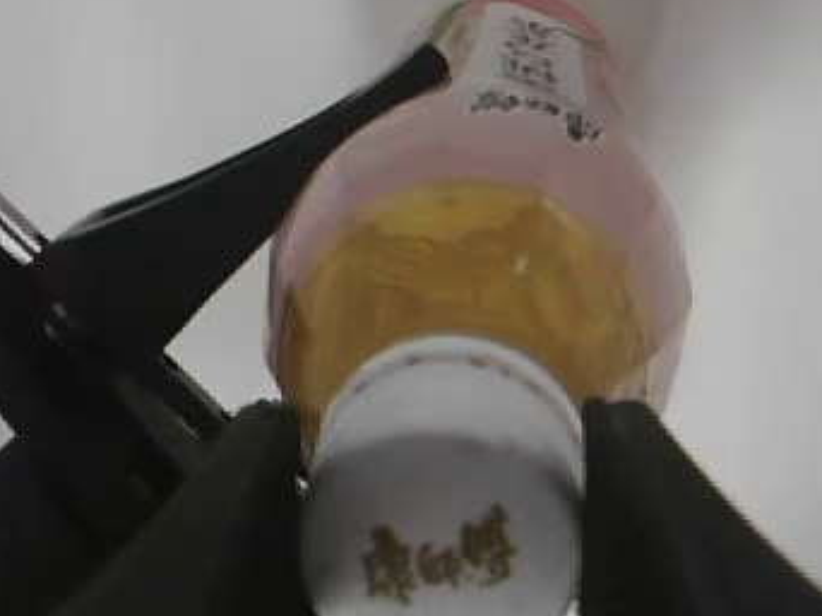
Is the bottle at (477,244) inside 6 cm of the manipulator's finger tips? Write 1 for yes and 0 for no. 1
